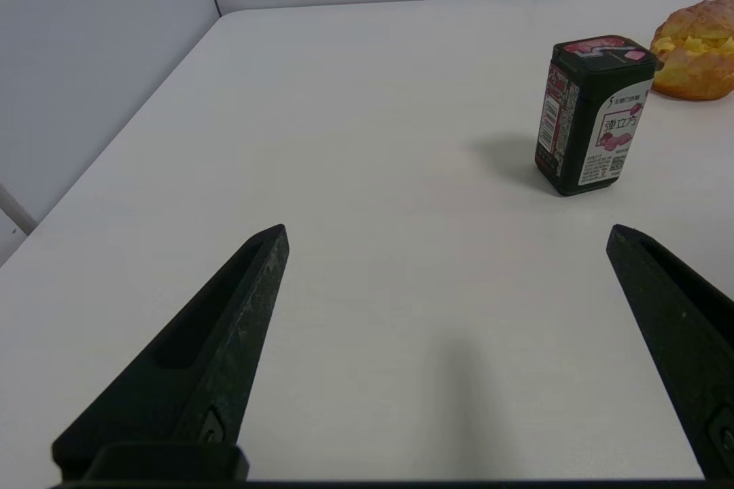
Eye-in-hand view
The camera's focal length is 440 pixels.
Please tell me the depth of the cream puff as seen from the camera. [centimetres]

Its depth is about 32.0 centimetres.

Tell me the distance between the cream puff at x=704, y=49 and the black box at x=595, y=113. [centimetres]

It comes to 17.0 centimetres.

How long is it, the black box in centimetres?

About 8.9 centimetres.

